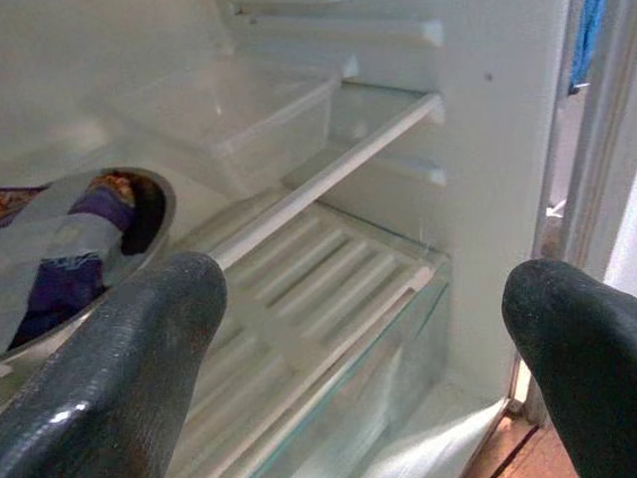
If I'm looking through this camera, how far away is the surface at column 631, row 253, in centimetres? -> The depth is 34.7 centimetres.
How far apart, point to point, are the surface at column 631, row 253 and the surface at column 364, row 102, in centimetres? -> My estimate is 25.1 centimetres.
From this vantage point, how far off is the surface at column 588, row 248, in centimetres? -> Estimated at 37.2 centimetres.
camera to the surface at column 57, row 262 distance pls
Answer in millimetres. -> 250 millimetres.
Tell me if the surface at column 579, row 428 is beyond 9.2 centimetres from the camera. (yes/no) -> No.
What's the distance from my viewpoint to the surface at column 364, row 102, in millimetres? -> About 413 millimetres.
